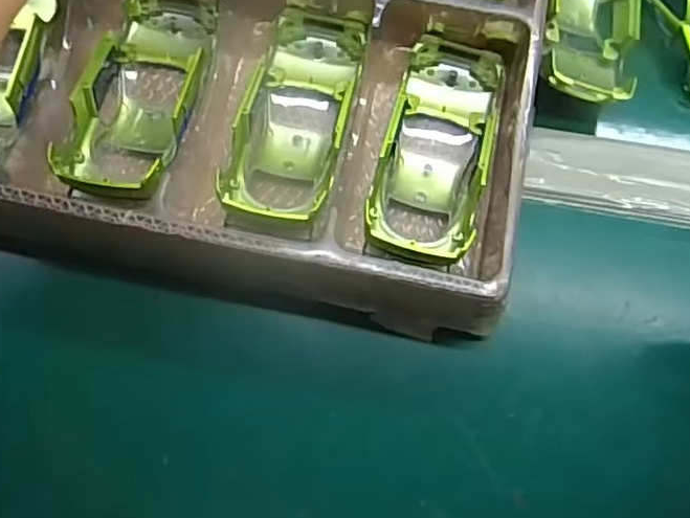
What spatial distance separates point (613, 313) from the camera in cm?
33.5

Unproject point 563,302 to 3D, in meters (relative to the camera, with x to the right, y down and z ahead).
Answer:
(0.114, 0.022, 0.334)

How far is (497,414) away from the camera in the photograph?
32.5cm

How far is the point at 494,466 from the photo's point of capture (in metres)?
0.324

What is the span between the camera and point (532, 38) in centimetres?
31.6

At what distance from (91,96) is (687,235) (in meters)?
0.323

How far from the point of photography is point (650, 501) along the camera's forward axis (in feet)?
1.056

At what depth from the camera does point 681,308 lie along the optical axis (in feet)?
1.108

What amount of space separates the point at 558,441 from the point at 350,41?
9.36 inches

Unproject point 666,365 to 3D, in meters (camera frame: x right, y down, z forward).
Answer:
(0.164, 0.054, 0.330)

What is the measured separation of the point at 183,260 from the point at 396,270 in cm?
12.1

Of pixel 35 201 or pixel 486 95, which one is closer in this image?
pixel 35 201

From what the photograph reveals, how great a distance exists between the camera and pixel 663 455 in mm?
319

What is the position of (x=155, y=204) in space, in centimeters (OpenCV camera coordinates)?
(-8.7, -2.6, 29.6)

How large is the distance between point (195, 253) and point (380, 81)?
0.464 ft

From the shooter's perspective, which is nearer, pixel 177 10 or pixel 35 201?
pixel 35 201

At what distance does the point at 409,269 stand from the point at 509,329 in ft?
0.254

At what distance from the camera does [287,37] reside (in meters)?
0.354

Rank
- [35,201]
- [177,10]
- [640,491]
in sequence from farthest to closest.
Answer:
[177,10] > [640,491] > [35,201]

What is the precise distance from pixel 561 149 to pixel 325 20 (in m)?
0.151

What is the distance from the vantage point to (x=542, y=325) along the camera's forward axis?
1.086ft

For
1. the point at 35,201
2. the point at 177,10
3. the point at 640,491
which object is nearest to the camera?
the point at 35,201
